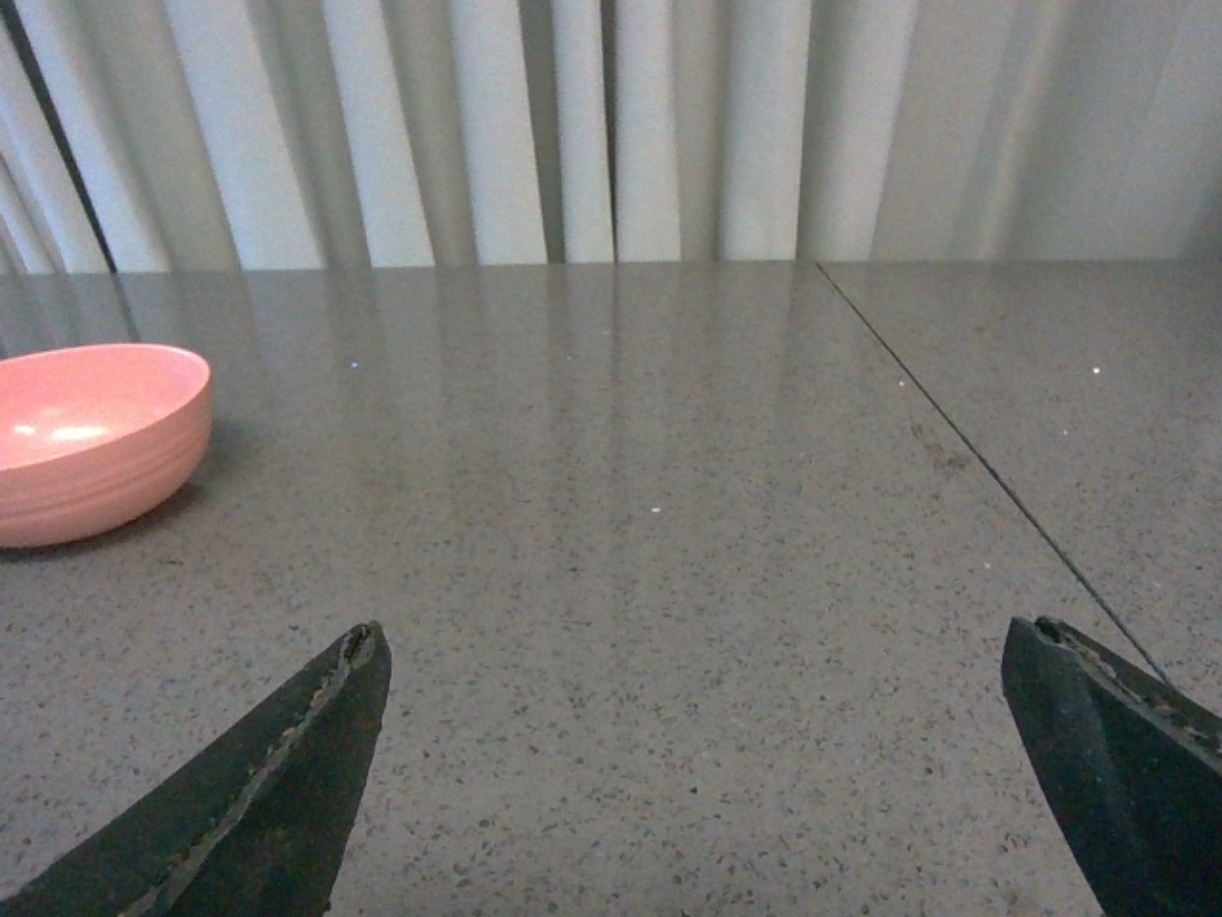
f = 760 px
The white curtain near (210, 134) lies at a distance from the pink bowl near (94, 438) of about forty centimetres.
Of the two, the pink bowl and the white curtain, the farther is the white curtain.
